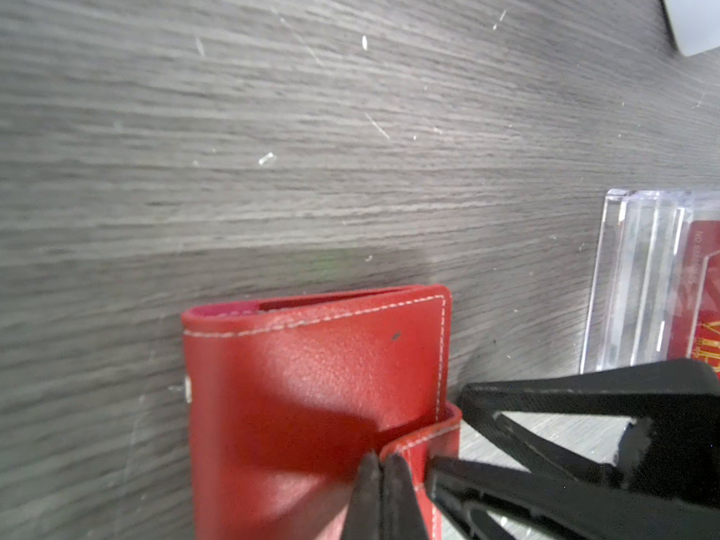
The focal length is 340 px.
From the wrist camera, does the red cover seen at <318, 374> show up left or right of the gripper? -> left
